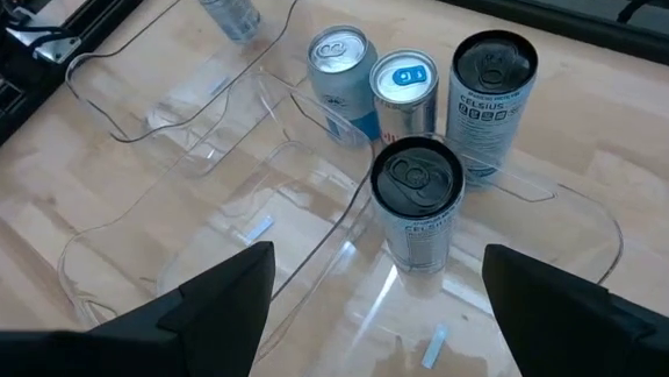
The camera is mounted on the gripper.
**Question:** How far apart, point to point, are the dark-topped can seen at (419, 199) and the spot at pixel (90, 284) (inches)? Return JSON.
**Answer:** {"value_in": 15.8}

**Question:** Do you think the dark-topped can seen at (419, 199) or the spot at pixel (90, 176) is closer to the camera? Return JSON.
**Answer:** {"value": "dark-topped can seen at (419, 199)"}

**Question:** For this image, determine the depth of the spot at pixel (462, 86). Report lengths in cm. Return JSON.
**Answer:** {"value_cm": 24.7}

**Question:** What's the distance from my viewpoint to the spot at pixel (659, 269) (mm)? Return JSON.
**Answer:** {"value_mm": 309}

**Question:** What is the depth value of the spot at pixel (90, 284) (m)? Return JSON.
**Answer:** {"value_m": 0.429}

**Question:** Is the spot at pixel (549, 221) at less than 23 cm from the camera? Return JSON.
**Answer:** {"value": false}

